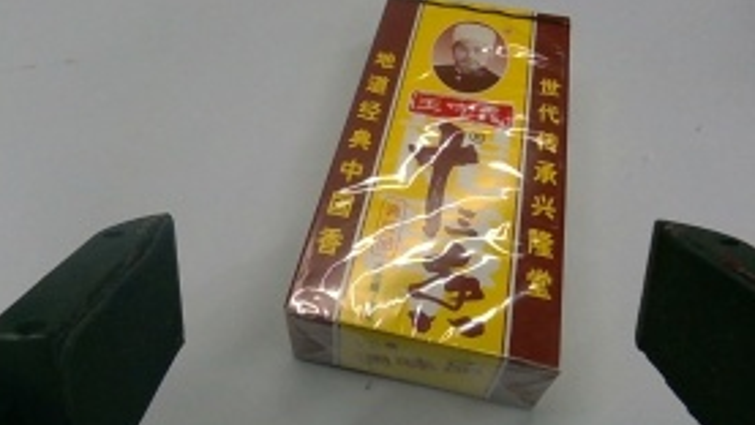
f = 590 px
| the box near x=426, y=290 width across (centimeters) | 5.8 |
